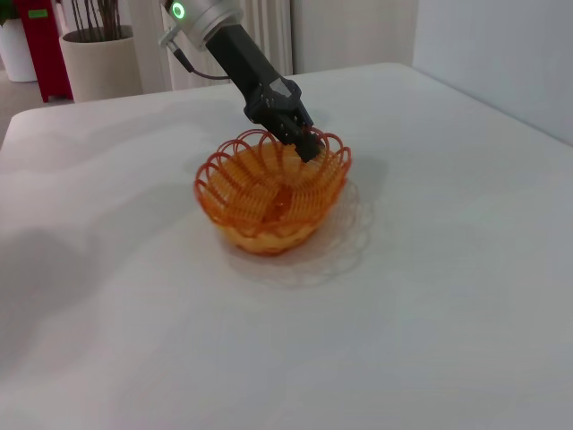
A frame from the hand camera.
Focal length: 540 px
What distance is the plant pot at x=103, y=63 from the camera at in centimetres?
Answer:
206.2
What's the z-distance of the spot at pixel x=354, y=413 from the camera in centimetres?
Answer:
30.1
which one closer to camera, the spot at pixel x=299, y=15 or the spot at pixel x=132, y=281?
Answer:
spot at pixel x=132, y=281
